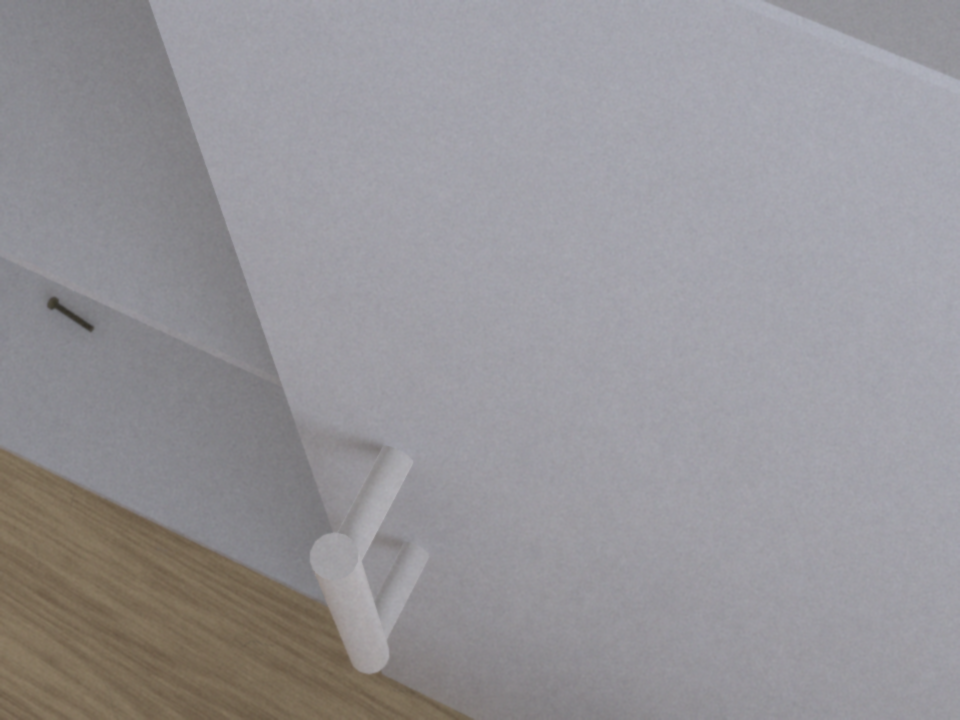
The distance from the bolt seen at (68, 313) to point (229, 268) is 312 mm.
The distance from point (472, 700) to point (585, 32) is 501 mm.
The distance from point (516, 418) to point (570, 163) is 119 mm.
